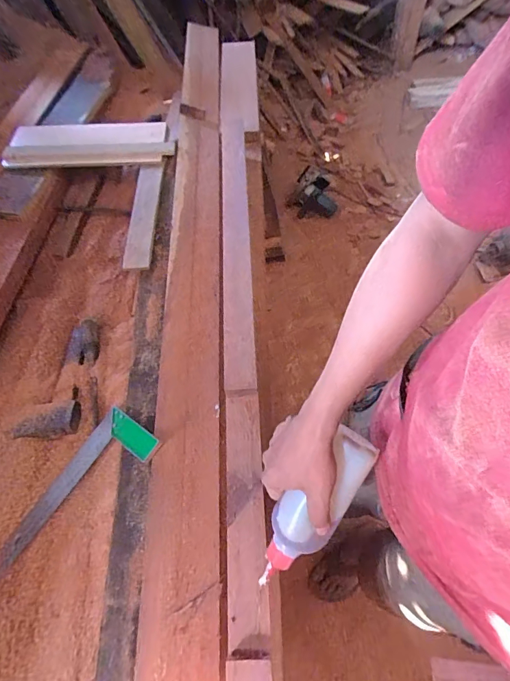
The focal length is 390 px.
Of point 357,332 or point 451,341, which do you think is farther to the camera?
point 357,332

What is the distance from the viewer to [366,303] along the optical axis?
1.260 feet

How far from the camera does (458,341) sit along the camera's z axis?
0.338 metres

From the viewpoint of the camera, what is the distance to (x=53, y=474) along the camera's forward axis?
2.077 ft

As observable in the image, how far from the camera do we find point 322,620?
1030 mm

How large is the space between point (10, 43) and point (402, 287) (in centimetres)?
151.2

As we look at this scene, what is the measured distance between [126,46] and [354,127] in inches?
53.53

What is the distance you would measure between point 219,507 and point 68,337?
444 millimetres

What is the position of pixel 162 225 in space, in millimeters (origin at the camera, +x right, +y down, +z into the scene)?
(-198, -247, 833)

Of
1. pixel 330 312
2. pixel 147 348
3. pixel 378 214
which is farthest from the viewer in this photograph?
pixel 378 214

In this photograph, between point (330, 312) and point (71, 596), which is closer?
point (71, 596)

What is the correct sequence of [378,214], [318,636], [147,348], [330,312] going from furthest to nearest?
[378,214] → [330,312] → [318,636] → [147,348]

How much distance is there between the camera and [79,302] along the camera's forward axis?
2.678ft

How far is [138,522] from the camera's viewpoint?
22.29 inches

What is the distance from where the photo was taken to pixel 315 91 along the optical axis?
6.970ft

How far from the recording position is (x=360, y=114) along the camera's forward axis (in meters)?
2.202

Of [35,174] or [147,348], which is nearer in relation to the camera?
[147,348]

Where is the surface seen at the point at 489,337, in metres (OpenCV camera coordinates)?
(0.155, -0.002, 0.255)

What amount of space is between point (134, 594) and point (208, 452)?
21.0 centimetres

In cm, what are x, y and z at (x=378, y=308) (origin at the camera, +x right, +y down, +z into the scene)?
(12.1, -3.1, 37.7)

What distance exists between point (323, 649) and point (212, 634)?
0.700m

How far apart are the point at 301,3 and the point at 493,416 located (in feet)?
8.819

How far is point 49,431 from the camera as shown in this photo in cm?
65.0
